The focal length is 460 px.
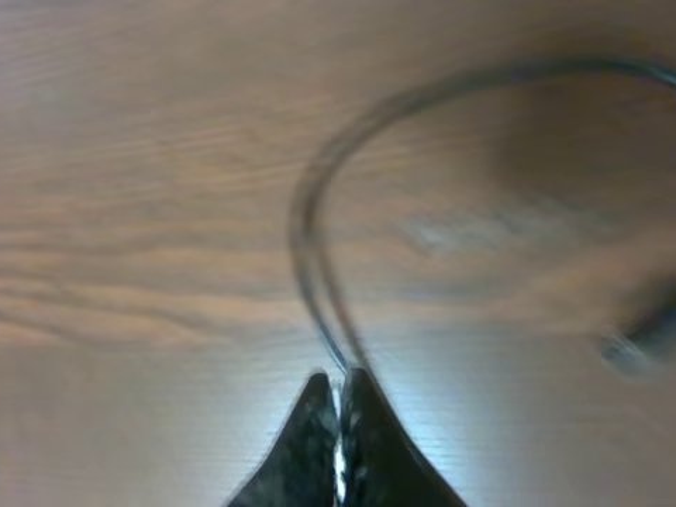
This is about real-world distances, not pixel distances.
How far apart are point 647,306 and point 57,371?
30.9 centimetres

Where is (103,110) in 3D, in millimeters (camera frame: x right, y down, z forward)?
(-134, -82, 256)

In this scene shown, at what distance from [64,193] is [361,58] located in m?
0.188

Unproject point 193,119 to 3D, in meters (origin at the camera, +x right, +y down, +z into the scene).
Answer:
(-0.077, -0.072, 0.241)

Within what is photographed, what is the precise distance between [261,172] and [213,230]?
40mm

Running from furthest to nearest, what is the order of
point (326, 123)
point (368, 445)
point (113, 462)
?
point (113, 462)
point (326, 123)
point (368, 445)

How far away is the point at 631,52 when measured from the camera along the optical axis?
19.0 centimetres

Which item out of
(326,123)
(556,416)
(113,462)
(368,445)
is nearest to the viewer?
(368,445)

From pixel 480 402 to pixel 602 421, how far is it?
1.93 inches

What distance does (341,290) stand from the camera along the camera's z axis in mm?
223

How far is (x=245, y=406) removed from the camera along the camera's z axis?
236 millimetres

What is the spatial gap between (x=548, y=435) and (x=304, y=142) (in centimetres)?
17.4

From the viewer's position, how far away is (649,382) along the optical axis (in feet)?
0.622

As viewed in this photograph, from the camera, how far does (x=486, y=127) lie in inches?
8.06

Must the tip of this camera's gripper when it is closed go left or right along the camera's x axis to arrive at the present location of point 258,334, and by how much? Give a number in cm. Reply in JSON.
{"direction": "left", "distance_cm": 3.8}

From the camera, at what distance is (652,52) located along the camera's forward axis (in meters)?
0.188

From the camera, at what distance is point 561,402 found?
198 mm

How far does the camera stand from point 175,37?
0.243m

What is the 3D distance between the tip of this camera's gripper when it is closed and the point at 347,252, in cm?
13.2

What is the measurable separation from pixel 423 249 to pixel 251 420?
4.89 inches

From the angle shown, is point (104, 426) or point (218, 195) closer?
point (218, 195)

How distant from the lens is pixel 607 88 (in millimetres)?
192

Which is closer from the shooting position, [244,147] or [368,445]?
[368,445]

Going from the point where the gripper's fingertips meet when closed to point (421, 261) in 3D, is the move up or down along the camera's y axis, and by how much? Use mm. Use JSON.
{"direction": "up", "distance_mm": 31}

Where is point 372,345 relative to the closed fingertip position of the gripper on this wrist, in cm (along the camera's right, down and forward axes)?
(1.9, 1.0, 12.4)

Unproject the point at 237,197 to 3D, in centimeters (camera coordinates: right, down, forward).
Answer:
(-5.2, -2.9, 23.6)
